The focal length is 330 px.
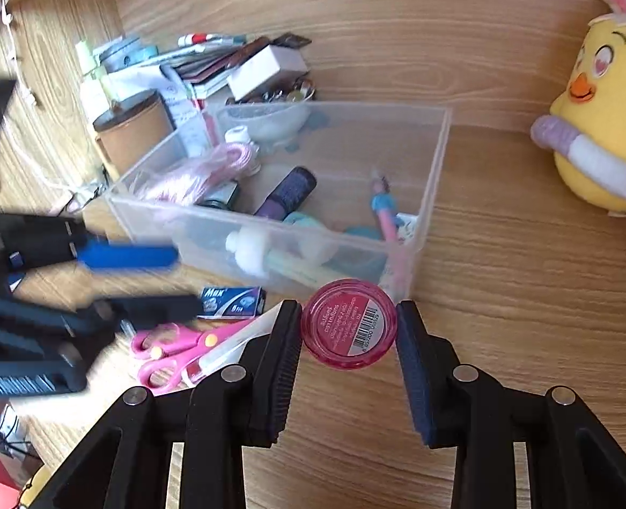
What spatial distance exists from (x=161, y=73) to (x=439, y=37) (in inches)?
12.09

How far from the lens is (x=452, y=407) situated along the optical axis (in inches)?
2.73

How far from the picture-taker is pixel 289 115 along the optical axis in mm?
296

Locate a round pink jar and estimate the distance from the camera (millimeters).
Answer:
(350, 330), 118 millimeters

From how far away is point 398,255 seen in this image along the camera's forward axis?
14.8 centimetres

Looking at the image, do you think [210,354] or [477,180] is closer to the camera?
[210,354]

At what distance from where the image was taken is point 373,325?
0.387 feet

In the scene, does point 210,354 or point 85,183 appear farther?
point 85,183

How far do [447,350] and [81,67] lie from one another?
18.72 inches

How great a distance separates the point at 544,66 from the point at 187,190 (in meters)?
0.368

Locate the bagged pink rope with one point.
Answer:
(213, 169)

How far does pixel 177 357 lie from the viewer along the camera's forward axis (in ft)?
0.677

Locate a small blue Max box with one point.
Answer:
[232,302]

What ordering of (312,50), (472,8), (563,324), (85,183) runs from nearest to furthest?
(563,324) < (472,8) < (312,50) < (85,183)

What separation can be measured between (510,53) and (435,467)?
37.3 cm

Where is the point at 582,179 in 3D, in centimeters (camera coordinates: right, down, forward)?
(20.7, -5.5, 18.9)

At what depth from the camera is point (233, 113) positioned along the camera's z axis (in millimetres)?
324

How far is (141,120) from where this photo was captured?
0.307 metres

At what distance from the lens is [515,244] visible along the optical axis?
217 millimetres

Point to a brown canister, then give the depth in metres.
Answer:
[135,137], 0.313 metres

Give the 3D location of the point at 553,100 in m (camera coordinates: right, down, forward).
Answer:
(0.265, -0.168, 0.267)

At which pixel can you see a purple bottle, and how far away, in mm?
[288,190], 270 mm

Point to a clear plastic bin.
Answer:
(433, 174)
